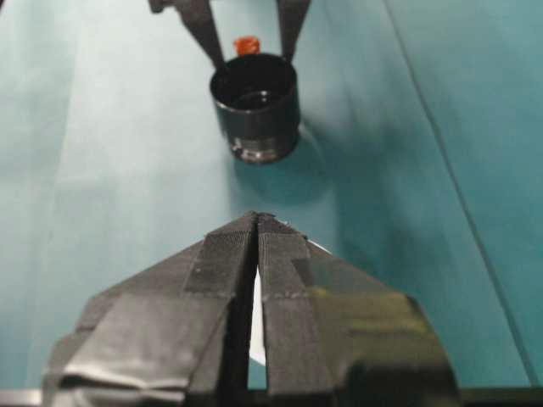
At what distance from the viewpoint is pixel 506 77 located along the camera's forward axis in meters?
0.494

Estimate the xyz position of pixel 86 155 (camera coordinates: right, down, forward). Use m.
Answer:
(-0.182, -0.068, 0.493)

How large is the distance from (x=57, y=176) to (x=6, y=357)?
0.173m

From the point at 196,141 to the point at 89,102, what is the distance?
0.137m

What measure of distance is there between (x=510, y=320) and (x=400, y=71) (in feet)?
0.886

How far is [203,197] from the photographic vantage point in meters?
0.447

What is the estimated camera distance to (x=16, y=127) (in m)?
0.528

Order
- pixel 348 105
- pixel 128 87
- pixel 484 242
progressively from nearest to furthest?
pixel 484 242 → pixel 348 105 → pixel 128 87

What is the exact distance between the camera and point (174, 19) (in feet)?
2.003

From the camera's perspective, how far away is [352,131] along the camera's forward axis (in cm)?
47.4

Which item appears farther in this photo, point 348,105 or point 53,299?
point 348,105

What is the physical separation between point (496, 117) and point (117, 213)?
0.340 meters

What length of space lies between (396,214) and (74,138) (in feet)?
1.028

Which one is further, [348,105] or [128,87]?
[128,87]

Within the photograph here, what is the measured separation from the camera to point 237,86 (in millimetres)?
462

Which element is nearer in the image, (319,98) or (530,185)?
(530,185)

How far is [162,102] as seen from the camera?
1.722 feet

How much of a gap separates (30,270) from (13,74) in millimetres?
278

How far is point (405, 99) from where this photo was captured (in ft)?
1.609

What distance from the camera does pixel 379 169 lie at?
445mm

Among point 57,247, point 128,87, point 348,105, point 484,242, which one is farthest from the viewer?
point 128,87

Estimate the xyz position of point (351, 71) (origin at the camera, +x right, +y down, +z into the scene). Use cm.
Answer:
(6.8, -15.5, 52.2)

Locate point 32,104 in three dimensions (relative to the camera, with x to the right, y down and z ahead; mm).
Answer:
(-259, -129, 547)
